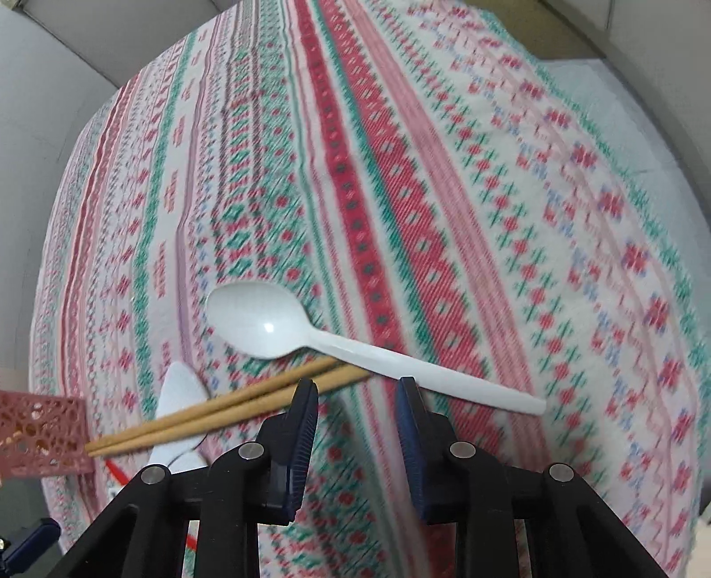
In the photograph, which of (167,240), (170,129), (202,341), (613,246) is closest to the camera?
(613,246)

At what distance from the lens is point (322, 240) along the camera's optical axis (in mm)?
159

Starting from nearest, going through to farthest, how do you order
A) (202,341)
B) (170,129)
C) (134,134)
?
(202,341)
(170,129)
(134,134)

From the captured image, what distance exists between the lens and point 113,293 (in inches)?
8.28

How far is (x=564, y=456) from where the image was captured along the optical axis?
104 millimetres

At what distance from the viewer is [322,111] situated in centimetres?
18.3

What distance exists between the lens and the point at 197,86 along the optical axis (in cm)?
25.0

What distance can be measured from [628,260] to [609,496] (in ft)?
0.34

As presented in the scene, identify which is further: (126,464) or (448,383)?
(126,464)

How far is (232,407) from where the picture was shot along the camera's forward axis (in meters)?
0.15

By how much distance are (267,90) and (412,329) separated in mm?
207

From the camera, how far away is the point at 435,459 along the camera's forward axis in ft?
0.21

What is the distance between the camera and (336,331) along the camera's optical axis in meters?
0.15

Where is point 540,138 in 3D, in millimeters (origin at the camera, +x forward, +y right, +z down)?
(135, 92, -81)

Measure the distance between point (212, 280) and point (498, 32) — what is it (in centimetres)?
25.9

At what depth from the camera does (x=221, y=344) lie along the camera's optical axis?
165 mm

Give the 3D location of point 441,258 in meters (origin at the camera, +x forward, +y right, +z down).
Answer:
(0.139, 0.036, -0.017)

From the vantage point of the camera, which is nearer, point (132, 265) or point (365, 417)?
point (365, 417)

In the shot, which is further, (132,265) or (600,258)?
(132,265)

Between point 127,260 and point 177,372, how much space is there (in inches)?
4.51

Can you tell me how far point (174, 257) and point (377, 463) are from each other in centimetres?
17.3

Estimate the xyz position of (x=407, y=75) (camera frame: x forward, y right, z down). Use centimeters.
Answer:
(17.1, 3.1, -13.9)

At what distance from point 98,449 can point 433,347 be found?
0.864 feet
